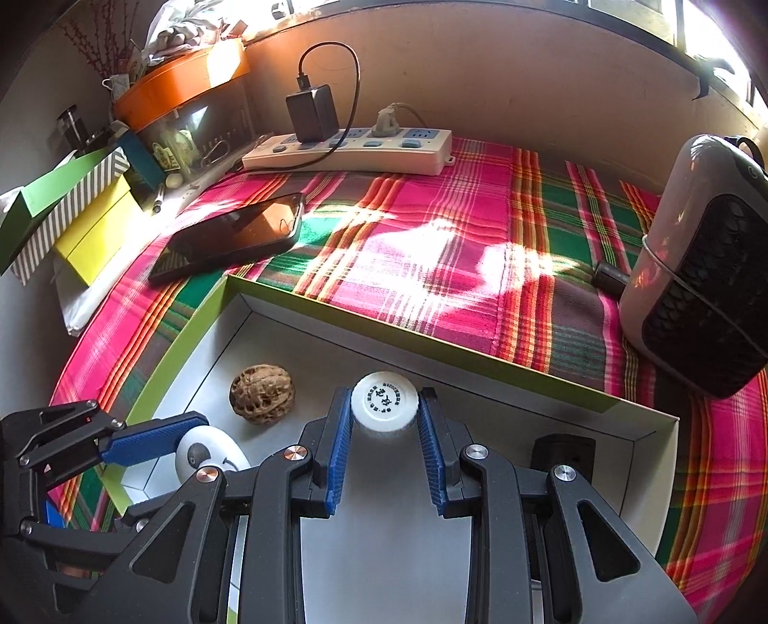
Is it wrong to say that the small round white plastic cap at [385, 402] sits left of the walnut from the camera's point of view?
yes
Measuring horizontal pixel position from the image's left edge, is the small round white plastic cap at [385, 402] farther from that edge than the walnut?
yes
